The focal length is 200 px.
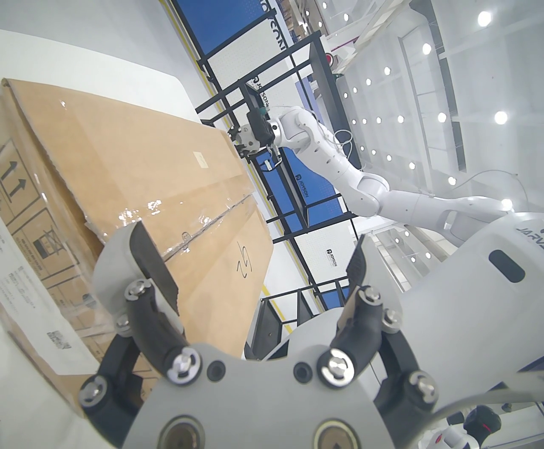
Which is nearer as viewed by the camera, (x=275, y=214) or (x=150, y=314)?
(x=150, y=314)

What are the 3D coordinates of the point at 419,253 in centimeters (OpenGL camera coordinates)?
(327.3, -51.8, -405.6)

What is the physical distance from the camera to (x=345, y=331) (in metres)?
0.07

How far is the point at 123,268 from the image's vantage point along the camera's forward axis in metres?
0.07

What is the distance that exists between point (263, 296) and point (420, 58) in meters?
5.06

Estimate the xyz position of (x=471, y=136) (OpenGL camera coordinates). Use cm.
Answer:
(382.1, 166.6, -337.7)

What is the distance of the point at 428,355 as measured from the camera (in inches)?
12.28

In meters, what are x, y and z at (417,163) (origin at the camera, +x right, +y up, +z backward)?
(3.443, 1.423, -4.278)

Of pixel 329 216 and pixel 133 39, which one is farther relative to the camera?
pixel 329 216

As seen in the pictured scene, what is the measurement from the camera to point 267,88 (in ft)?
3.86

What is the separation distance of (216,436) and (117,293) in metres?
0.06

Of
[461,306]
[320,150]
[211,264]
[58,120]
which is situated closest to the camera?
[58,120]

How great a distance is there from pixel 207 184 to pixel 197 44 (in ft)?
10.87

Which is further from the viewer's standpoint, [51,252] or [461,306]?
[461,306]

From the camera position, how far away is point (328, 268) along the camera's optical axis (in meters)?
3.73

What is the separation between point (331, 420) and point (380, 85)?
19.937 ft

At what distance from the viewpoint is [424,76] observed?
11.582 feet

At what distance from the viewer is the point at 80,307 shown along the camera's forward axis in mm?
113

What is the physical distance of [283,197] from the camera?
3.20 metres

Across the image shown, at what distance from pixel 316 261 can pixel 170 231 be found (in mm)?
3775

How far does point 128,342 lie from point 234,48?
3354 millimetres

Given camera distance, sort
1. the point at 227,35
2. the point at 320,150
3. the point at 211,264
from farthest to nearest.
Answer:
the point at 227,35 > the point at 320,150 > the point at 211,264

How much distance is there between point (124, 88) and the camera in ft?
1.26
